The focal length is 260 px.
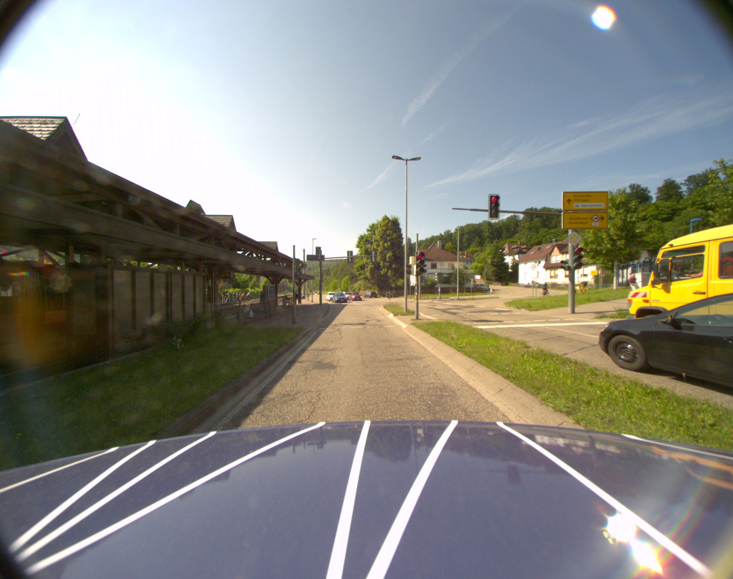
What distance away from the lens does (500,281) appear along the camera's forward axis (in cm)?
7806

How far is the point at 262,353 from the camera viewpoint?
5974 mm

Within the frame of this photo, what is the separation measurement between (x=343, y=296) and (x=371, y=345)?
1076 inches

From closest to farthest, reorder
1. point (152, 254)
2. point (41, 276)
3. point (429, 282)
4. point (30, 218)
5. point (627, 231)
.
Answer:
point (30, 218)
point (152, 254)
point (41, 276)
point (627, 231)
point (429, 282)

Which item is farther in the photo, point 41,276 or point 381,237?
point 381,237

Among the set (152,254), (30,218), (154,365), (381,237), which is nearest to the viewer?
(30,218)

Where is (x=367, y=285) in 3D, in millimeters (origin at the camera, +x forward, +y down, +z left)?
(65420, -1859, 134)

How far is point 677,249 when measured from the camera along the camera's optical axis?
6.06m

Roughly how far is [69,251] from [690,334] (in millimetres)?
13098

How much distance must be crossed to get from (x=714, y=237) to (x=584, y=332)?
4.43m

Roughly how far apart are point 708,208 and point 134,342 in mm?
22792

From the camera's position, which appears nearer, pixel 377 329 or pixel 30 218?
pixel 30 218

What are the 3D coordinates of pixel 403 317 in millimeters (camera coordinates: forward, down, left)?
(14886, 1479, -2074)

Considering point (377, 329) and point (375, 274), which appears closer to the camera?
point (377, 329)

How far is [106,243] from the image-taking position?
5246 millimetres

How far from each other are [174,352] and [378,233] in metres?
49.7

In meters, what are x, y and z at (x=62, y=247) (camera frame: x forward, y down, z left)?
(6.36, -1.11, 7.56)

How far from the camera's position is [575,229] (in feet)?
43.4

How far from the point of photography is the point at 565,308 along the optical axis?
16.1 meters

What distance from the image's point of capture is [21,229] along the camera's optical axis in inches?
154

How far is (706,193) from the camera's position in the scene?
12.7 m

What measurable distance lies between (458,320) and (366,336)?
6.10m

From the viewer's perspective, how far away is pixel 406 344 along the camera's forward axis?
25.7 feet
